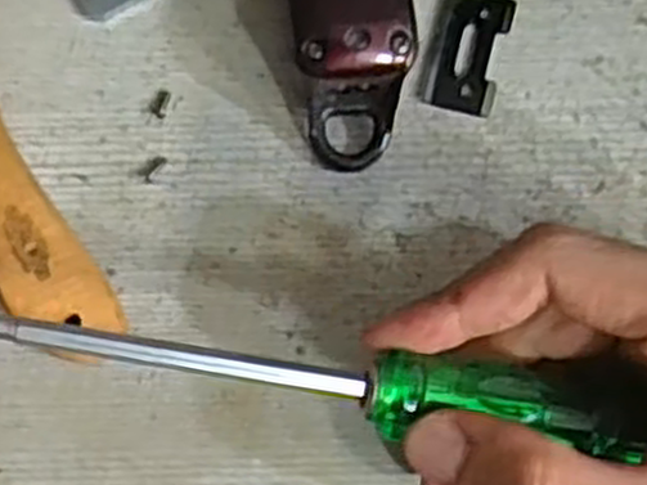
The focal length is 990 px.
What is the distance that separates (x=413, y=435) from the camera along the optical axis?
240mm

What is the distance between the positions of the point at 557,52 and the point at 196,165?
0.119m

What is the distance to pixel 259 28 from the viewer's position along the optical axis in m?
0.322

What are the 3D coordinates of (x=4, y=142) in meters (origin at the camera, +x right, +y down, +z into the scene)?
(-0.095, -0.030, 0.292)

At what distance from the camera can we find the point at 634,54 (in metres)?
0.329

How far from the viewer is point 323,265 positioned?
0.300m

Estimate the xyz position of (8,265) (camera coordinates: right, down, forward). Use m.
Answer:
(-0.091, 0.007, 0.280)

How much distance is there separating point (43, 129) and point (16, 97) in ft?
0.046

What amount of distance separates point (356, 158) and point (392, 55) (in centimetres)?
3.6

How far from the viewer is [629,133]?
0.320 m

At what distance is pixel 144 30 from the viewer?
319 millimetres

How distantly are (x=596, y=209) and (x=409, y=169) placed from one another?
0.187ft

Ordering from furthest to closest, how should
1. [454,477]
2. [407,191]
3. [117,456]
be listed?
[407,191] > [117,456] > [454,477]

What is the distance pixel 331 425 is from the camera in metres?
0.285

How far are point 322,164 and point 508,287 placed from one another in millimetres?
92

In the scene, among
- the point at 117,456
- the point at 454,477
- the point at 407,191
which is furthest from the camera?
the point at 407,191

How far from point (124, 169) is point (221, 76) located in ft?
0.141

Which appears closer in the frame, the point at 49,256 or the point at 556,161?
the point at 49,256

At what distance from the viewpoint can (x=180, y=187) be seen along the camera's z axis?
305 millimetres

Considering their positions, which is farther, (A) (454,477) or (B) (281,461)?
(B) (281,461)

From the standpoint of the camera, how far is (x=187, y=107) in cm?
31.2

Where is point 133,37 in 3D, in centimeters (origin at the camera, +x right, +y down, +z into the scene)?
(-6.1, -6.4, 31.8)
